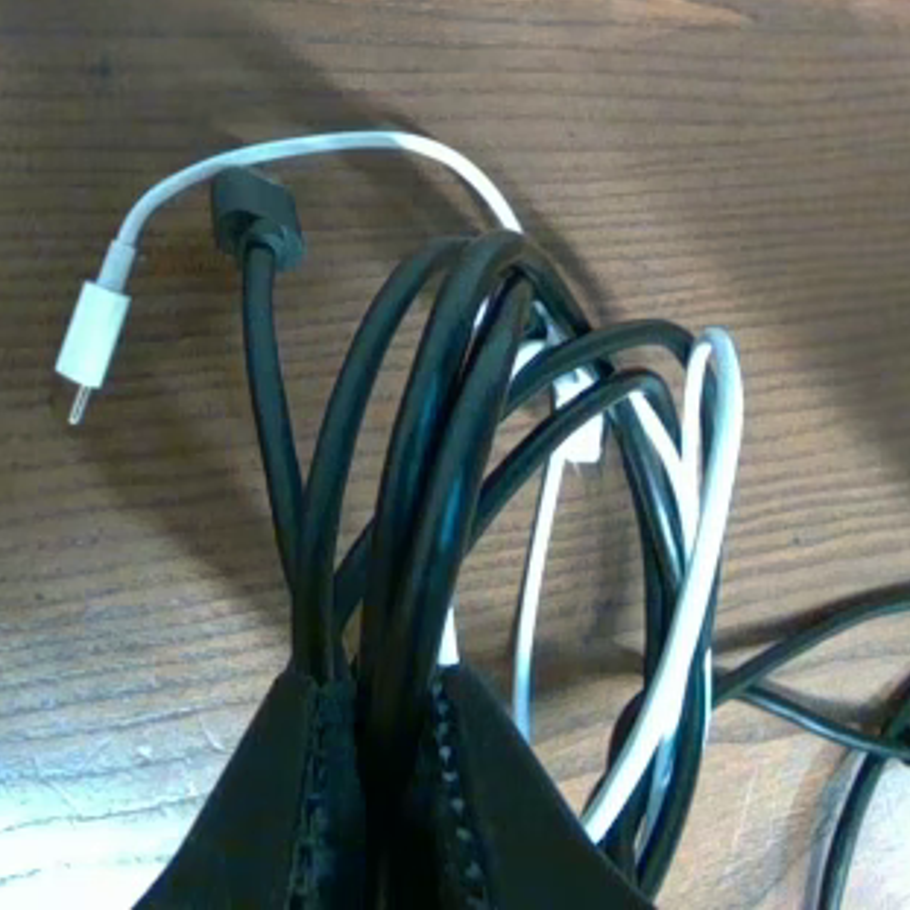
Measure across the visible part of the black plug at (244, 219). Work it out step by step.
True span ~ 1.5 cm
Edges: (215, 219), (296, 219)
Span in pixels = 296 - 215 = 81 px
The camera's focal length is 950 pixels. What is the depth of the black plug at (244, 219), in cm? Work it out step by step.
Depth = focal length * true span / span in pixels = 950 * 1.5 / 81 = 17.6 cm
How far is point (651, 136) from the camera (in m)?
0.224
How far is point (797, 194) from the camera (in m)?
0.241
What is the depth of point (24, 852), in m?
0.157
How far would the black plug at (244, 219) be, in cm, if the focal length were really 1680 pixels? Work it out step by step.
Depth = focal length * true span / span in pixels = 1680 * 1.5 / 81 = 31.1 cm
